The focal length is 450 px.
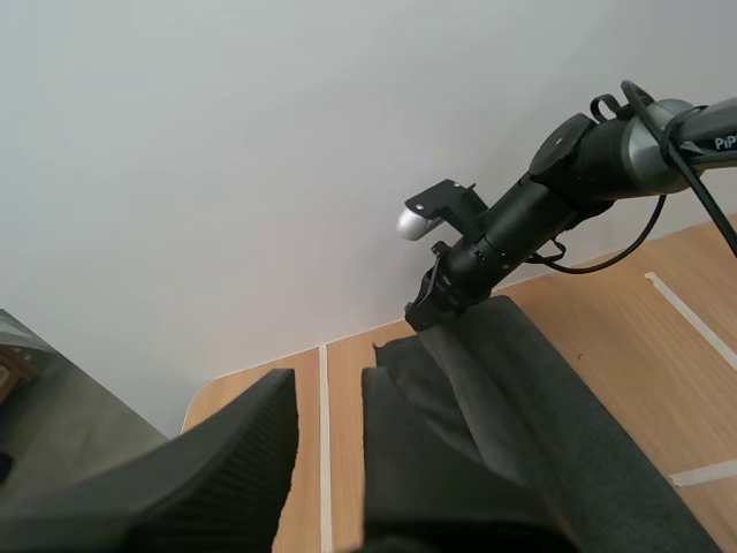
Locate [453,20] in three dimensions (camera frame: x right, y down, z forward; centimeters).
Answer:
(7.3, -24.1, 42.1)

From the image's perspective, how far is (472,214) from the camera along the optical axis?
422 millimetres

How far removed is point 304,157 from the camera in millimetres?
489

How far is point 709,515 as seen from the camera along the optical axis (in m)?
0.360

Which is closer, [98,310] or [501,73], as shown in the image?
[501,73]

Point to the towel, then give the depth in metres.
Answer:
(518,392), 0.479 metres

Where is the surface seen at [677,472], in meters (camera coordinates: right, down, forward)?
(0.265, 0.175, 0.389)

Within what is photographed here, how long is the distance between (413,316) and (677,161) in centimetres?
27.5

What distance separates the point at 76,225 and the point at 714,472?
684mm

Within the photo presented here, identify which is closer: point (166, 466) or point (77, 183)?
point (166, 466)

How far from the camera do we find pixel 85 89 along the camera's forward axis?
42.3 cm

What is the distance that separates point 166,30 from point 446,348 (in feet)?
1.455

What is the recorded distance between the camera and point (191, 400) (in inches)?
26.38

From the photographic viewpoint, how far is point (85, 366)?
64.7 centimetres

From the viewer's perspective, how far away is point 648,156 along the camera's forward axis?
0.982ft

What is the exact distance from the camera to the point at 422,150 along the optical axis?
1.634 feet

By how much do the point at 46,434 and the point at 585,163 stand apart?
2.291 metres

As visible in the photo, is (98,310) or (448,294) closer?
(448,294)
